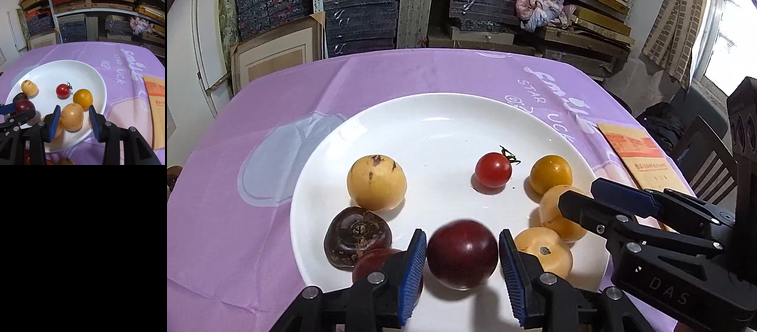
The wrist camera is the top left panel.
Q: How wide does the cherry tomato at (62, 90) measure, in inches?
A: I'd say 1.5 in.
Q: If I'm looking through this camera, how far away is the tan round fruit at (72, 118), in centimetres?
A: About 11.5 cm from the camera.
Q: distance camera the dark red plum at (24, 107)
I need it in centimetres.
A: The camera is 13.1 cm from the dark red plum at (24, 107).
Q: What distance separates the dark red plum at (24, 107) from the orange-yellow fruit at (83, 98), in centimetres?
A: Looks like 10.7 cm.
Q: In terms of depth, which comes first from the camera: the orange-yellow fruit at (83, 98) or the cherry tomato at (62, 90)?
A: The orange-yellow fruit is closer.
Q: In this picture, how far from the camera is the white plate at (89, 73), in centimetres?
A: Roughly 21.0 cm.
